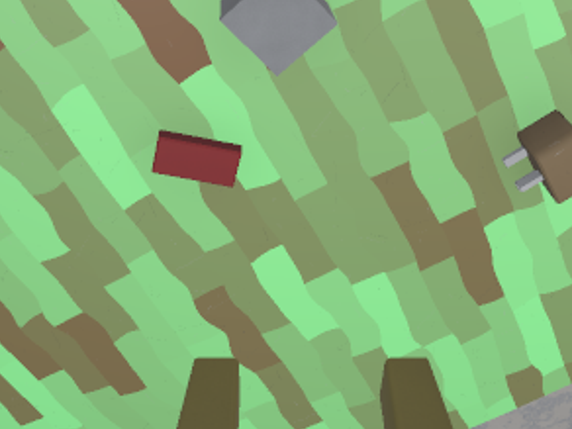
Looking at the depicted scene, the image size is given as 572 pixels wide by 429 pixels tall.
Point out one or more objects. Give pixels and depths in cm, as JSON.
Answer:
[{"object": "plug", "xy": [553, 157], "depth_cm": 43.0}, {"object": "block", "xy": [277, 12], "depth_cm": 37.0}]

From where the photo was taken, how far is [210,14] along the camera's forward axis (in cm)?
41.2

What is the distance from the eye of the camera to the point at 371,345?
1.826ft

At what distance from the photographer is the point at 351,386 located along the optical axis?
1.900 ft

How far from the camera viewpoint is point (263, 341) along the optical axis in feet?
1.793

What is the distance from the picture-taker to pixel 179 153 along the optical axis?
44.4cm

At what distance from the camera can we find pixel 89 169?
45.9 centimetres
